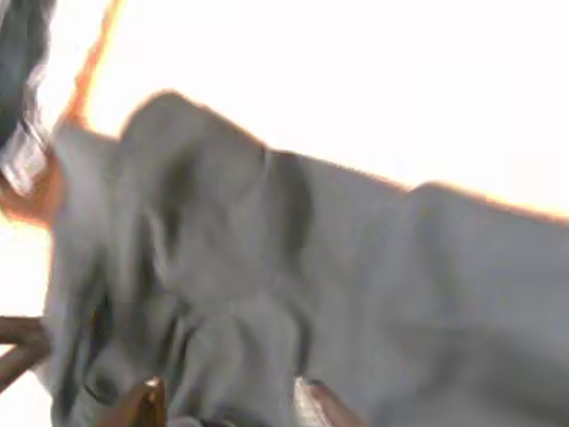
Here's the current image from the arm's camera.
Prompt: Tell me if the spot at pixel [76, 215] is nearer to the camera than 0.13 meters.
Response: No

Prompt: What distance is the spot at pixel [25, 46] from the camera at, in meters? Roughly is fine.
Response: Looks like 0.27 meters.

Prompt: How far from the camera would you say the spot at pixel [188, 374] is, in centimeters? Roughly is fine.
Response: I'd say 25 centimeters.

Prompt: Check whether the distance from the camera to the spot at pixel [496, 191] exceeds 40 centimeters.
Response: No

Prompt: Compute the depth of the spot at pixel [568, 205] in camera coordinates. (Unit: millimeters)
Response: 174 millimeters.

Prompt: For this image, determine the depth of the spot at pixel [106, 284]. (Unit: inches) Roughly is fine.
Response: 11 inches, roughly.

